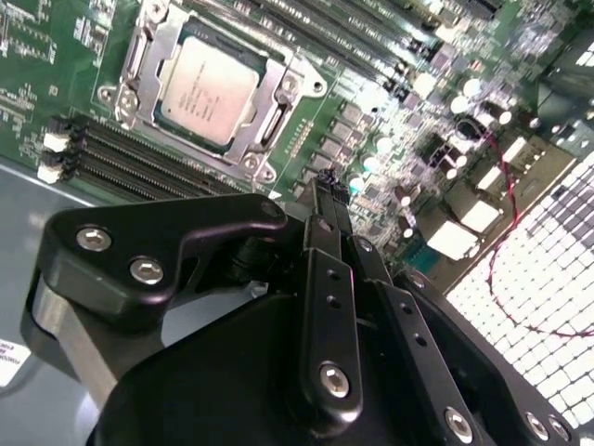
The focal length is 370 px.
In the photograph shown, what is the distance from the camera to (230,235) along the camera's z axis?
3.85 inches

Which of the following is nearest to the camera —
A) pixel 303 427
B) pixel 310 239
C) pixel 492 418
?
pixel 303 427

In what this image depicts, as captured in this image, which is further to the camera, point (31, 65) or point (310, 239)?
point (31, 65)

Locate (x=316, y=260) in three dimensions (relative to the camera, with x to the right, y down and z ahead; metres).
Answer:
(0.005, 0.010, 0.095)

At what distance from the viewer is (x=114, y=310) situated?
67 mm

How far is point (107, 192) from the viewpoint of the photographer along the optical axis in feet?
0.71

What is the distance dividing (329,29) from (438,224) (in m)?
0.11

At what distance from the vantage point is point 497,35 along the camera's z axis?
173 mm

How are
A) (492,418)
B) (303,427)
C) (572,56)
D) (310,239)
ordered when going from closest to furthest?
(303,427) → (492,418) → (310,239) → (572,56)

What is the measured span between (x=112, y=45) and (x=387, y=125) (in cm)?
14.4

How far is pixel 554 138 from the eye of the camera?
0.573ft

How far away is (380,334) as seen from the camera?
0.290ft

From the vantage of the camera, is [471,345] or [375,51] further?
[375,51]

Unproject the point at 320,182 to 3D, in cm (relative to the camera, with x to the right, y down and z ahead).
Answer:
(1.1, -1.6, 15.8)

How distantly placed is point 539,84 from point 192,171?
18.8 cm

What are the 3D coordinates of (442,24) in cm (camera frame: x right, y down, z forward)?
(6.2, -8.3, 15.4)

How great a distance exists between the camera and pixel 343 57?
0.581 feet

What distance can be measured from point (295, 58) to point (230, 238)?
0.12 meters

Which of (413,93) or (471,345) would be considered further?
(413,93)

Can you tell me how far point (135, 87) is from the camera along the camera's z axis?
18.4 cm

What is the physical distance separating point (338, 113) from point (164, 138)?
95mm

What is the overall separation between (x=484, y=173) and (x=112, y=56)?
0.20 metres

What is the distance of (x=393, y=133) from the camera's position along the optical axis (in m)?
0.20
